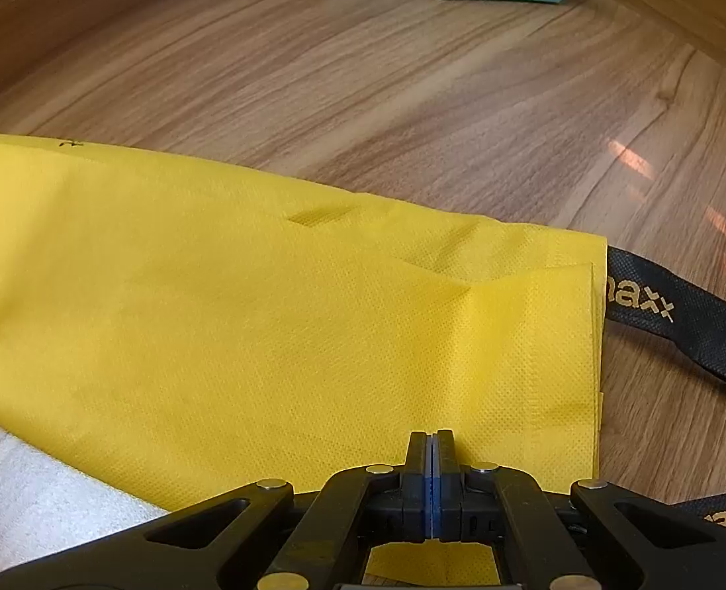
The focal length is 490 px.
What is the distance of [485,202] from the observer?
22.2 cm

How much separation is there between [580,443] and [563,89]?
25.8 centimetres

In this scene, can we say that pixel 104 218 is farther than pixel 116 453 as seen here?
Yes

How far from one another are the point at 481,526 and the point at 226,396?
3.46 inches

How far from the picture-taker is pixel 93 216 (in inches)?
6.72

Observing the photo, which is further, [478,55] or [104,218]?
[478,55]

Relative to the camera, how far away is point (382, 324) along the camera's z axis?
0.529 feet

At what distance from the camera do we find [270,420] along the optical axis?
0.14m

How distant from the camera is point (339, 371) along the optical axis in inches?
5.98

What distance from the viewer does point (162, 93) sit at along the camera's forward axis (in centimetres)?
28.1

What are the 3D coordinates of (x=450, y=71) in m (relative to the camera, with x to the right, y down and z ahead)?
(0.053, -0.147, 0.295)

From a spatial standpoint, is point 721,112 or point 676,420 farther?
point 721,112

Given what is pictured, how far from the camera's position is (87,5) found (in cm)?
31.6

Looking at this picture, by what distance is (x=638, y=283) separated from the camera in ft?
0.53

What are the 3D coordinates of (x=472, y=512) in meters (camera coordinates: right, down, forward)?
(0.021, 0.042, 0.087)

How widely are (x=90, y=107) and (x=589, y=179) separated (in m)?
0.31

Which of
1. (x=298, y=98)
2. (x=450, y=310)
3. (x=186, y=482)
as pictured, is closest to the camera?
(x=186, y=482)

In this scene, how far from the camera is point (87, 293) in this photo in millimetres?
157

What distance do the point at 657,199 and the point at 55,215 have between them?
29.4 cm

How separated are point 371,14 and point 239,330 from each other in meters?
0.31

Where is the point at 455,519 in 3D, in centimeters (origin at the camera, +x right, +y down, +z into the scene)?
(1.8, 4.4, 8.8)

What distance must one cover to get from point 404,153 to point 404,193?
0.100 feet

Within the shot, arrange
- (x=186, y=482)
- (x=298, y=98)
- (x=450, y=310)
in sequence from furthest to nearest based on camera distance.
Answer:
(x=298, y=98) > (x=450, y=310) > (x=186, y=482)
